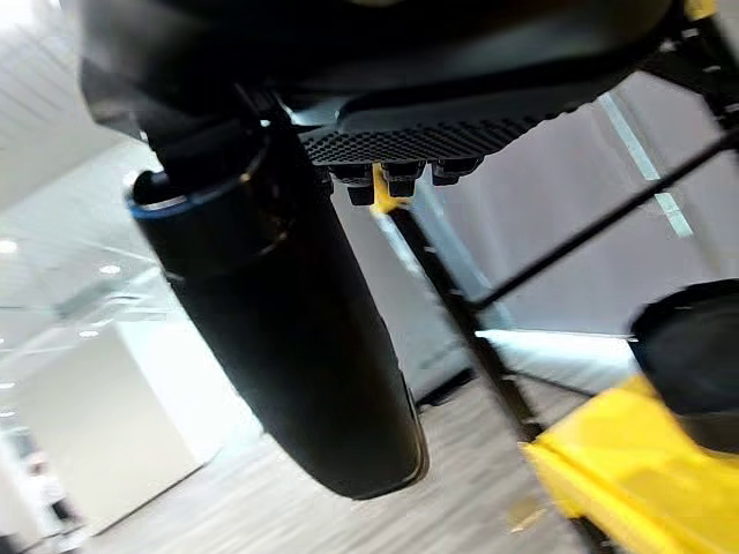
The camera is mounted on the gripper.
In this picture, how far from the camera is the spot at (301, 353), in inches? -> Approximately 2.7 in.
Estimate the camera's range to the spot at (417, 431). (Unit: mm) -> Maybe 99 mm.
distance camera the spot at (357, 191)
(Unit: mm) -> Close to 160 mm.
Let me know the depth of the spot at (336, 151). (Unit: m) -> Depth: 0.082 m.
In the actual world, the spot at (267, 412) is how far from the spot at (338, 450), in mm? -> Looks like 20 mm.
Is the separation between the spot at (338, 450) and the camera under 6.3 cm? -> No
